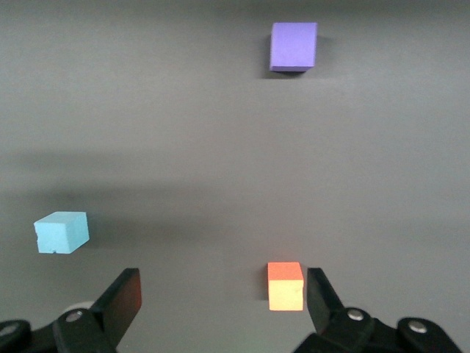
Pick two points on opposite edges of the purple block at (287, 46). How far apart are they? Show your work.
Real size ≈ 6.4 cm
Opposite edges: (271, 46), (315, 47)
Size in the image = √((315 − 271)² + (47 − 46)²) = 44 px
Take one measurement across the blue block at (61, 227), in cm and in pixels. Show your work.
Real size ≈ 8.0 cm
Opposite edges: (61, 212), (61, 253)
Size in the image = 253 − 212 = 41 px
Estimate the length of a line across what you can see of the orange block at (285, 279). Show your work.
Real size ≈ 8.4 cm
Opposite edges: (285, 262), (285, 310)
Size in the image = 310 − 262 = 48 px
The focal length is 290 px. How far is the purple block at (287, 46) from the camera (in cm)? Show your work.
Depth = focal length × real size ÷ size in the image = 290 × 6.4 ÷ 44 = 42.2 cm
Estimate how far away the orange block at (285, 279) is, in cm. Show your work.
Depth = focal length × real size ÷ size in the image = 290 × 8.4 ÷ 48 = 50.8 cm
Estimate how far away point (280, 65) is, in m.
0.42
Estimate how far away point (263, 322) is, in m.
0.59
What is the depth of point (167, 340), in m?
0.62
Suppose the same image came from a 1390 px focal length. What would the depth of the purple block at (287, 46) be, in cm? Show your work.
Depth = focal length × real size ÷ size in the image = 1390 × 6.4 ÷ 44 = 202.2 cm
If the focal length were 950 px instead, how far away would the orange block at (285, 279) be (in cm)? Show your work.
Depth = focal length × real size ÷ size in the image = 950 × 8.4 ÷ 48 = 166.2 cm
